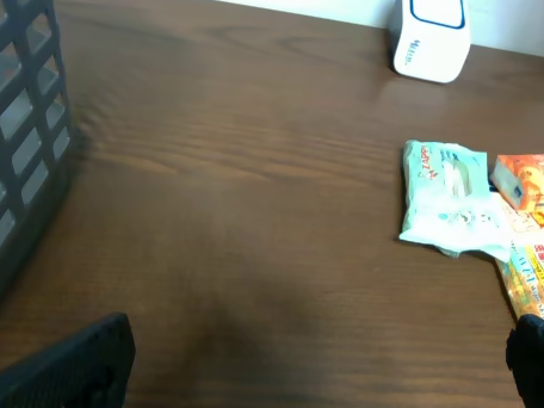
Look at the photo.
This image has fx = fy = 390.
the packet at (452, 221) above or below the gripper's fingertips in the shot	above
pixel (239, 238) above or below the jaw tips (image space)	above
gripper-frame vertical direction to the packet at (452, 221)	down
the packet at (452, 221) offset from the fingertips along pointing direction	18.5 cm
